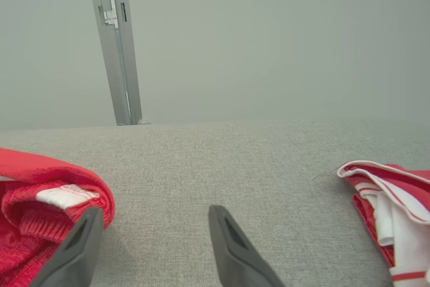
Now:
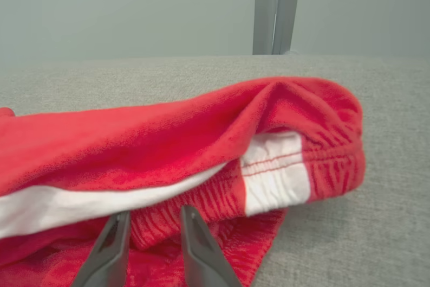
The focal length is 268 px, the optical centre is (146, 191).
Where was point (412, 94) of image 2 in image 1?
[162, 145]
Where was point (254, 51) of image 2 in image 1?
[118, 121]
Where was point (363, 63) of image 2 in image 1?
[149, 129]
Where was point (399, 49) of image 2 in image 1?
[210, 114]
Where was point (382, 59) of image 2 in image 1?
[161, 126]
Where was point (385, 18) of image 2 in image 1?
[195, 96]
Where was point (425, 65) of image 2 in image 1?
[180, 128]
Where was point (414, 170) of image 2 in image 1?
[143, 183]
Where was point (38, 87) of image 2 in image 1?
out of view
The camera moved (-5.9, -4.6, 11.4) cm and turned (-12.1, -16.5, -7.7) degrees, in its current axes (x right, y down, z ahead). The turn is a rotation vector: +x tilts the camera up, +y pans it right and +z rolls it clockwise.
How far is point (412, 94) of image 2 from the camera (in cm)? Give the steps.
In image 1: (162, 145)
Lens distortion: too large to triangulate
Depth ≈ 17.3 cm
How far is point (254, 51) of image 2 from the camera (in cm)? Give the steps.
In image 1: (118, 121)
Lens distortion: small
Without the rotation = (118, 121) rotated by (12.1, 16.5, 7.7) degrees = (212, 56)
Parallax in x = 212 - 254 = -42 px
Pixels from centre = 212 - 146 = 66 px
Depth = (focal length × move right - pixels from centre × move ahead) / parallax = (268 × (-5.9) - 66 × 11.4) / (-42) = (-1581.2 - 752.4) / (-42) = -2333.6 / (-42) = 55.6 cm
